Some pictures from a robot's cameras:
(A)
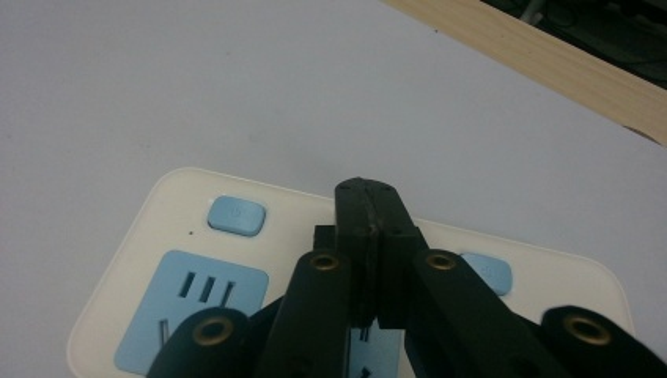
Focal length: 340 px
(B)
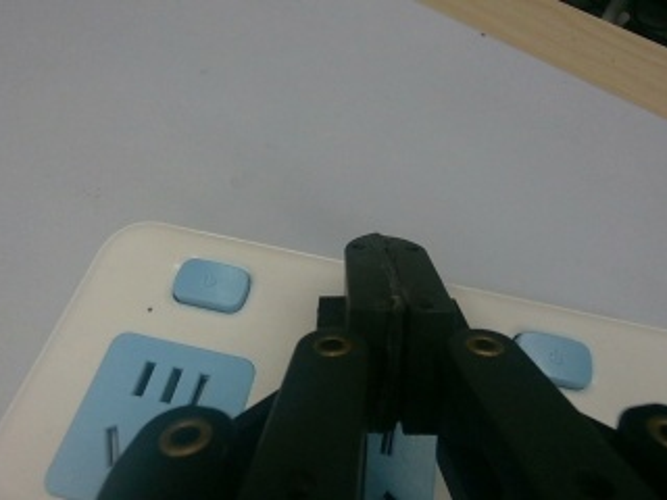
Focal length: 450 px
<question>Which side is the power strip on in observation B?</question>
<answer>left</answer>
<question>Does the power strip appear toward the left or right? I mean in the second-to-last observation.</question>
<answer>left</answer>
